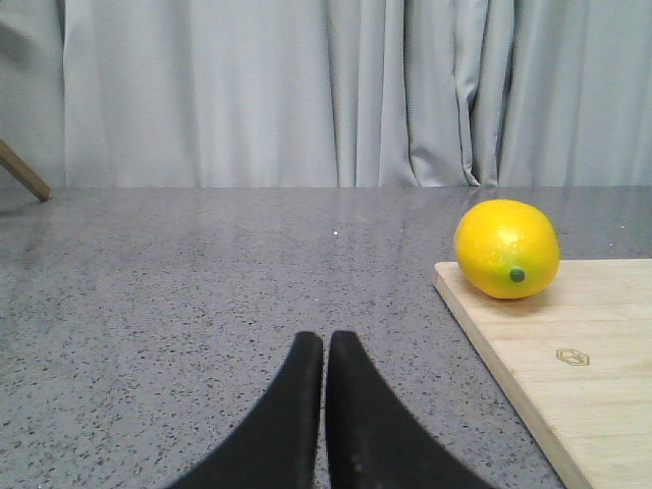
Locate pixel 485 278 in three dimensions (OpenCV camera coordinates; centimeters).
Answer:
(10.0, 3.4, 31.7)

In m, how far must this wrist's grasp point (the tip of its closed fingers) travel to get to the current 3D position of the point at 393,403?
0.036

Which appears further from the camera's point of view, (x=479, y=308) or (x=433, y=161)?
(x=433, y=161)

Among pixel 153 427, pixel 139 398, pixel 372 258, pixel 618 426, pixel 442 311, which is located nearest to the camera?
pixel 618 426

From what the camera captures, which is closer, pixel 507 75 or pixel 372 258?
pixel 372 258

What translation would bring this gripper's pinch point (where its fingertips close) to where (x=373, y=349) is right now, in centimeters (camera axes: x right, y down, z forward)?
(3.0, 4.6, 20.0)

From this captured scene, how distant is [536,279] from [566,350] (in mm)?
44

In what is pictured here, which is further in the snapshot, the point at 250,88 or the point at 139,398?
the point at 250,88

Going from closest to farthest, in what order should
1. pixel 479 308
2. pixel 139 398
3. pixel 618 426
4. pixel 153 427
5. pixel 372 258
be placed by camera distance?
pixel 618 426 < pixel 153 427 < pixel 139 398 < pixel 479 308 < pixel 372 258

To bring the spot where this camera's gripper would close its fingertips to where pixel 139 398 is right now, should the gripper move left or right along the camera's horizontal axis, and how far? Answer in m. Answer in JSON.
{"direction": "left", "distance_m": 0.100}

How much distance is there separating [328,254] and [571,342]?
0.758 feet

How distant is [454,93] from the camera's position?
2.223ft

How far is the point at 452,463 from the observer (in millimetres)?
67

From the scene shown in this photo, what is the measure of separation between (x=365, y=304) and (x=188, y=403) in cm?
15.3

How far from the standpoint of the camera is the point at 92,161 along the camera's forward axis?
0.700 meters

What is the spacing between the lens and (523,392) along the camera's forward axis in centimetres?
24.9

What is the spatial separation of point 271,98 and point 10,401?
0.509 metres

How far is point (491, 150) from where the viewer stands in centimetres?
71.9

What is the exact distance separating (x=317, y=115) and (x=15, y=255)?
0.401m

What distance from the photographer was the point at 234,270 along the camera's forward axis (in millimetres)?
434

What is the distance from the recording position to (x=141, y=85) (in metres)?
0.672

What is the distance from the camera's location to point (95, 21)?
642 millimetres

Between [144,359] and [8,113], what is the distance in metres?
0.526

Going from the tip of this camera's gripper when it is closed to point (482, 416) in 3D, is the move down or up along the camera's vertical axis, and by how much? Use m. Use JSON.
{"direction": "down", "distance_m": 0.065}

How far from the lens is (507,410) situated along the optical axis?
26.3 centimetres

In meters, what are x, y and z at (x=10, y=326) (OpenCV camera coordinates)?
(-0.214, 0.069, 0.343)

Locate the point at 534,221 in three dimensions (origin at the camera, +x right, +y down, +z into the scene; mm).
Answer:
(132, -2, 321)
